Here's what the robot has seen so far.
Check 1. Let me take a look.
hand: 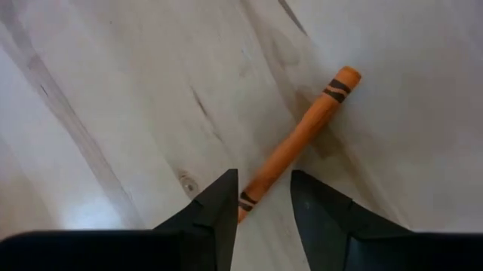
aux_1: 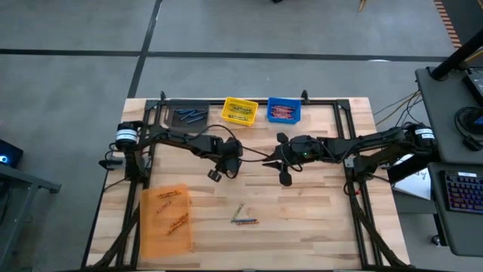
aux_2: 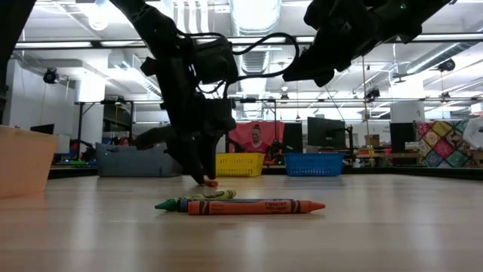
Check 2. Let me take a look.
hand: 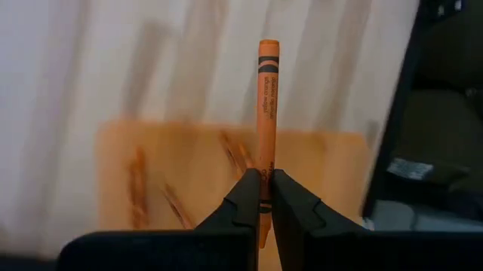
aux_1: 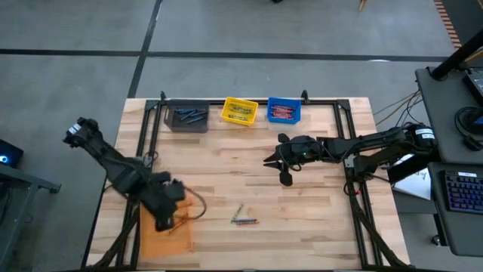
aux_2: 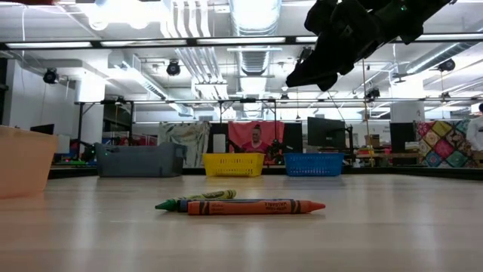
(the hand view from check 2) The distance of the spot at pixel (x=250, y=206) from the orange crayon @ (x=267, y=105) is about 4cm.
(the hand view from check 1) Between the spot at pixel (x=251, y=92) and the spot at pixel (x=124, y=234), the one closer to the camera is the spot at pixel (x=124, y=234).
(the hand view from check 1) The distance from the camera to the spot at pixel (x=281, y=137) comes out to 11cm.
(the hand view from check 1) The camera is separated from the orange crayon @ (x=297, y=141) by 10cm.
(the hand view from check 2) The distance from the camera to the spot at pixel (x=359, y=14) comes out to 30cm.
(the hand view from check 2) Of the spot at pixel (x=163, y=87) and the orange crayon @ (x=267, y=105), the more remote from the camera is the spot at pixel (x=163, y=87).
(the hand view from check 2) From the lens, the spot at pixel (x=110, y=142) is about 27cm away.
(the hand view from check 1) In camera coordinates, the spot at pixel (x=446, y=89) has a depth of 9cm.
